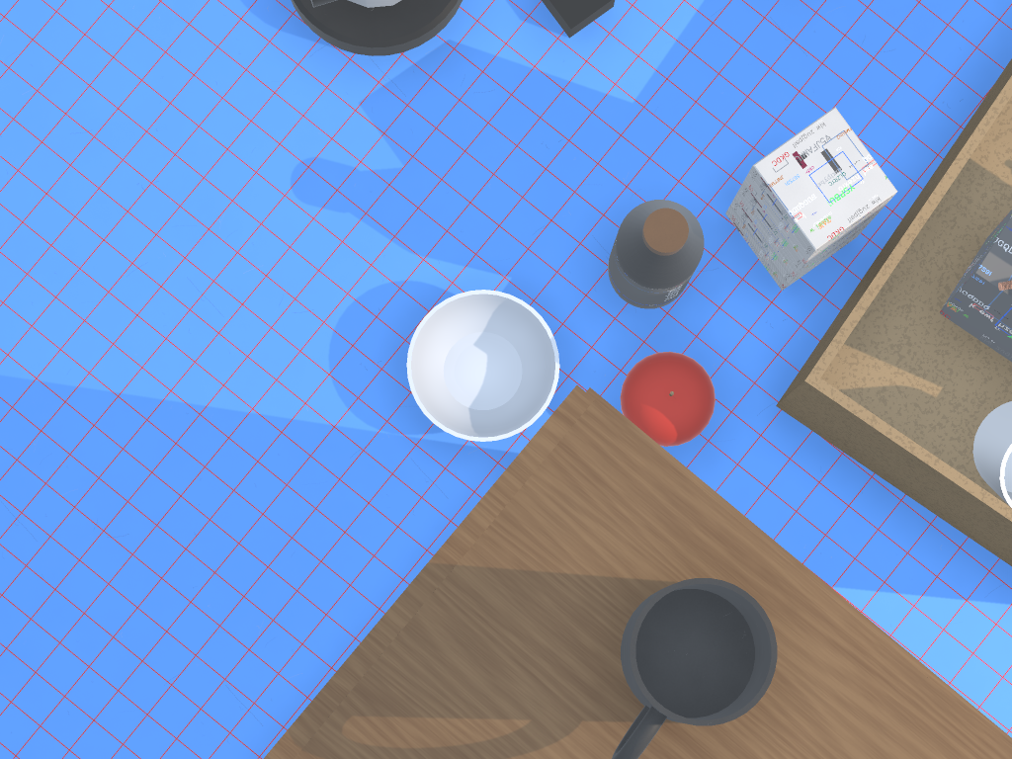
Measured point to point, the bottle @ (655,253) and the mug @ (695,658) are 0.44 meters apart.
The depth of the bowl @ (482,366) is 2.00 meters.
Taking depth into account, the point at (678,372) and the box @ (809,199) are 0.18 meters apart.
